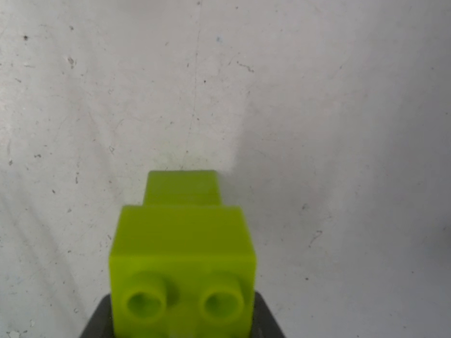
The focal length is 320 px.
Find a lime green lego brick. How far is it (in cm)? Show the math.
Pixel: (181, 256)
Opposite edges: (112, 294), (253, 294)
Size in the image = 253 − 112 = 141 px
Physical size ≈ 3.4 cm
Distance from the camera = focal length × physical size / size in the image = 320 × 3.4 / 141 = 7.7 cm
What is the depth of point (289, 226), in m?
0.159
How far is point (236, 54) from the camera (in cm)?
13.1
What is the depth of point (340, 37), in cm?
12.8
